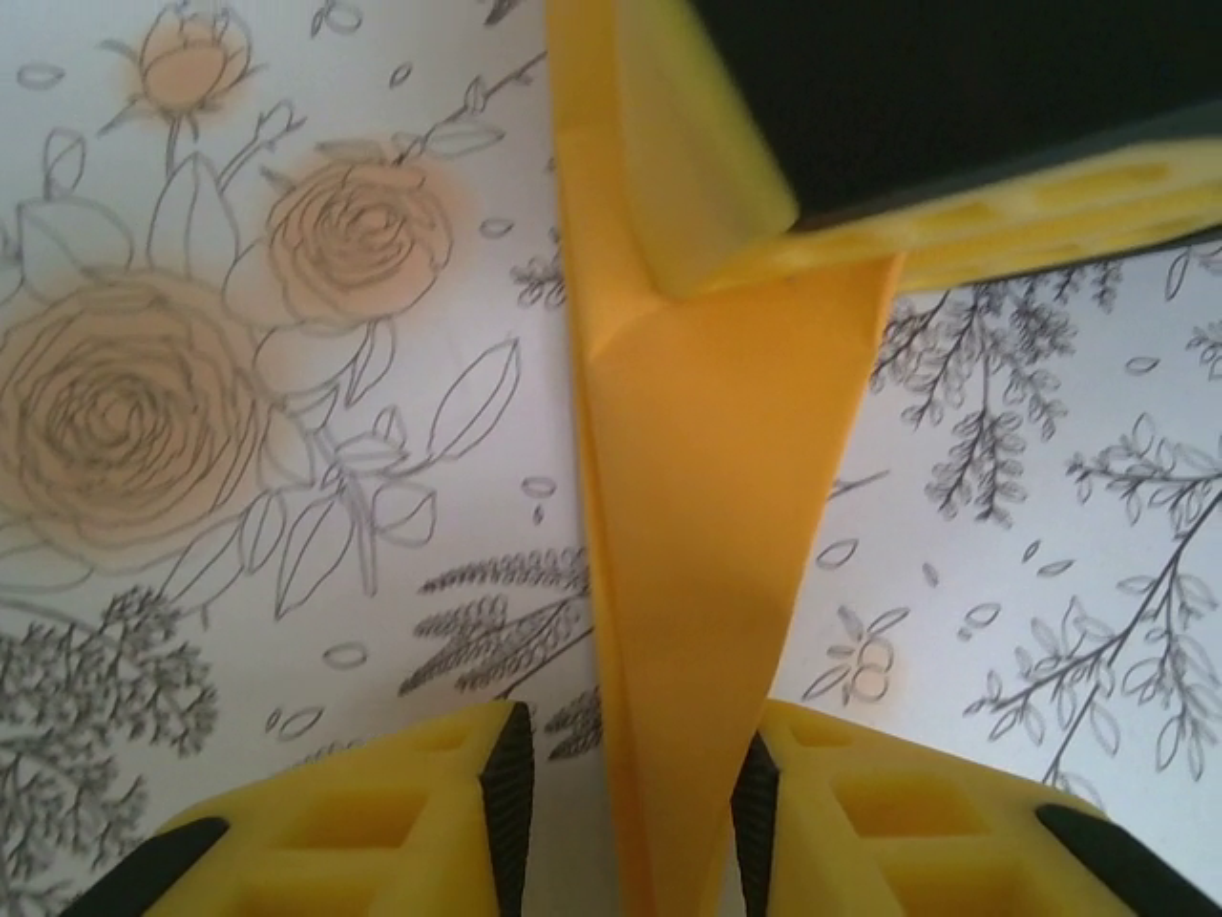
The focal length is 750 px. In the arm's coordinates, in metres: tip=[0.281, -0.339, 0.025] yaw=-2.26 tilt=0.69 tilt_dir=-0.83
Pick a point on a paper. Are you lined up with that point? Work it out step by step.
Paper: pixel (707, 497)
Where the gripper would land, going straight down: (627, 727)
Error right in the image ~ 0.012 m
Error up in the image ~ 0.031 m
Image right, in the arm's axes = (cos(yaw), sin(yaw)) = (cos(-2.26), sin(-2.26)) = (-0.636, -0.772)
Image up, in the arm's axes = (-sin(yaw), cos(yaw)) = (0.772, -0.636)
Move = error right * image right + error up * image up = 0.012 * (-0.636, -0.772) + 0.031 * (0.772, -0.636) = (0.016, -0.029) m
Goal = tip + move = (0.281, -0.339) + (0.016, -0.029) = (0.297, -0.368) m
Length of the move = sqrt(0.016**2 + (-0.029)**2) = 0.033 m
Lined up (within 0.02 m)? 0.033 >= 0.02, so no
